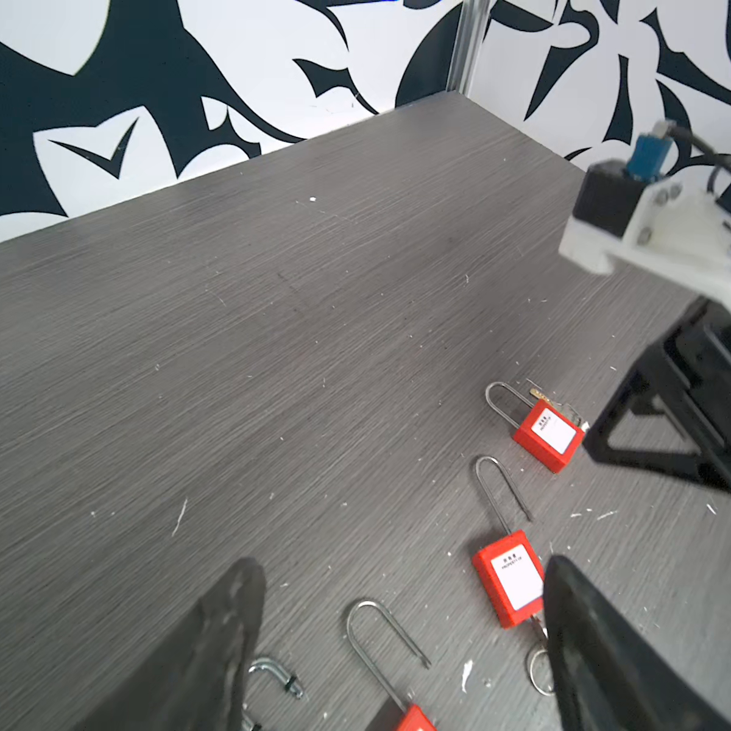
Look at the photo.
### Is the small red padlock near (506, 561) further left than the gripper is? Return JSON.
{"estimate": false}

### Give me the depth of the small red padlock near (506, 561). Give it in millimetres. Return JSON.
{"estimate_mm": 280}

